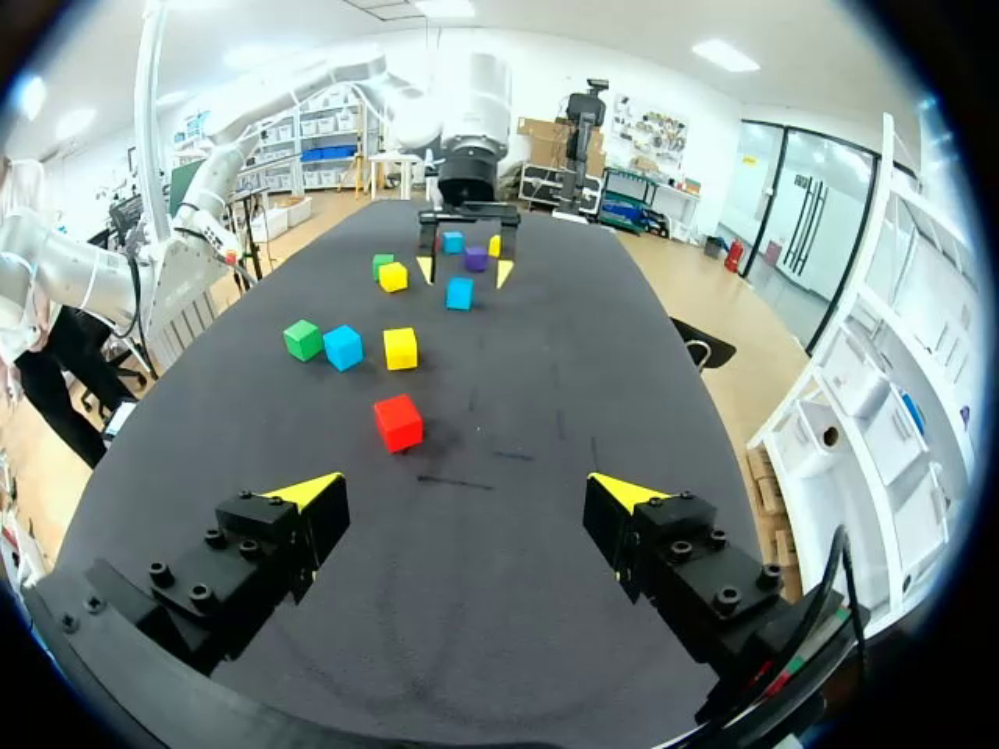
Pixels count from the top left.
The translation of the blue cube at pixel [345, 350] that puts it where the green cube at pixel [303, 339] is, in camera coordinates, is 2.0 in to the left, 0.5 in up and 0.0 in forward.
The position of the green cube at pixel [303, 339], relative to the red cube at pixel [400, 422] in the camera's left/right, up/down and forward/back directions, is 4.8 in to the left, 2.7 in up and 2.6 in forward.
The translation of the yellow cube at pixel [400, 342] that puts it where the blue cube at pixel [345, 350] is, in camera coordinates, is 2.2 in to the left, 0.3 in down and 0.3 in back.
